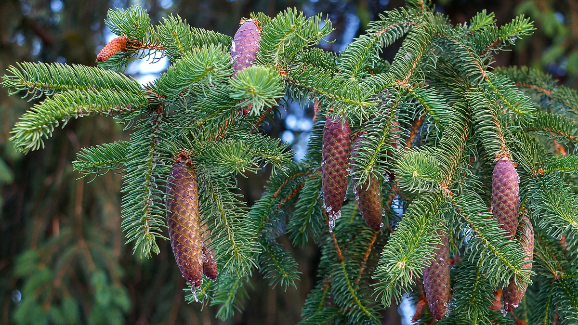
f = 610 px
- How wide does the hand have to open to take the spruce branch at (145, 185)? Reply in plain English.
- About 3.5cm.
